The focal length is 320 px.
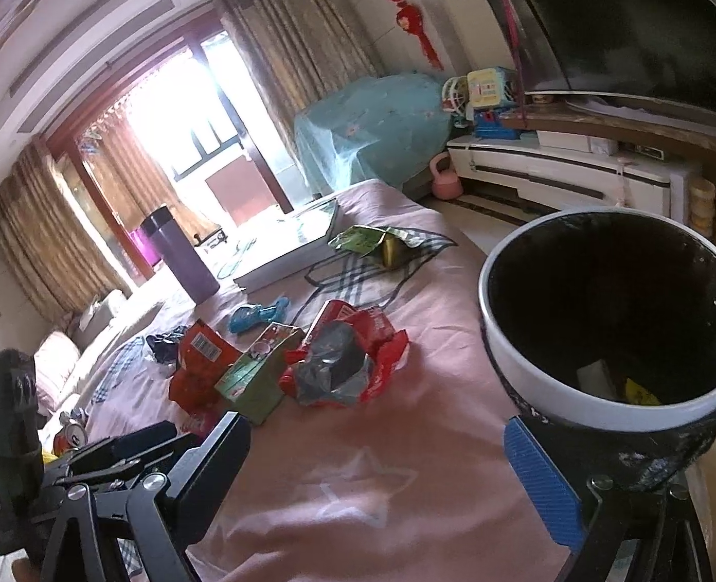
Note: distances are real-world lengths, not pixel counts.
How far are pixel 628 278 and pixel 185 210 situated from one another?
4.011 m

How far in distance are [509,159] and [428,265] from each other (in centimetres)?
111.6

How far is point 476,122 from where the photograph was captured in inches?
50.59

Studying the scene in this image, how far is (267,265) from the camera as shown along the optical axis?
1.440ft

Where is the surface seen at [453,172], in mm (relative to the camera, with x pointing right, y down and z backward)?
(495, -643, -1558)

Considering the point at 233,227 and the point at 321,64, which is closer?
the point at 321,64

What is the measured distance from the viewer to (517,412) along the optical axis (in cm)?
14.6

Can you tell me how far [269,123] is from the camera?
2153mm

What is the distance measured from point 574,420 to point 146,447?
28.2cm

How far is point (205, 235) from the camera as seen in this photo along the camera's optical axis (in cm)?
353.4

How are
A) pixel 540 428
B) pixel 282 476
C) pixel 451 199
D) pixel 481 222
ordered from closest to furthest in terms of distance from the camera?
pixel 540 428, pixel 282 476, pixel 481 222, pixel 451 199

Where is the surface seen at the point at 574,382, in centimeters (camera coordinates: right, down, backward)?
(18.7, 7.4, -22.0)

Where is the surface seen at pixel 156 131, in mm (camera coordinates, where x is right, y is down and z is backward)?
(-2339, -1906, -2799)

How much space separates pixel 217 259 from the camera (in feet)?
2.398

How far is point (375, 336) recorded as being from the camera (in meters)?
0.184

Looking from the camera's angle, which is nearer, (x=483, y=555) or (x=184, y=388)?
(x=483, y=555)

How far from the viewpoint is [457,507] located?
0.397 ft

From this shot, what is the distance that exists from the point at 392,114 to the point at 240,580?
5.931 ft

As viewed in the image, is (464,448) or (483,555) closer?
(483,555)

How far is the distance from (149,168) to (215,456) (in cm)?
403.5

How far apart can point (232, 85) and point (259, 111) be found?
34.9 centimetres

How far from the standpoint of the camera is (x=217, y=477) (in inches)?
2.98

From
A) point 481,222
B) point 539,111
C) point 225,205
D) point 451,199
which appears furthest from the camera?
point 225,205
